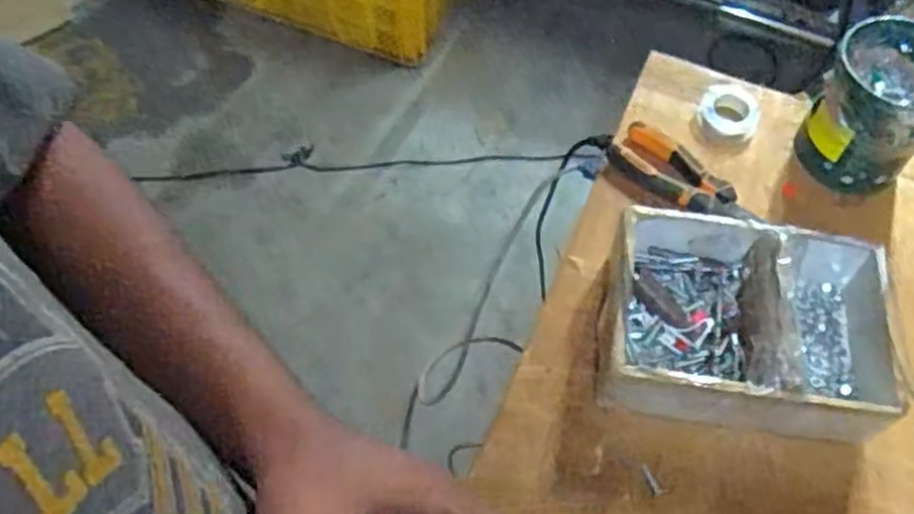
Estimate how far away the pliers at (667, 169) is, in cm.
75.2
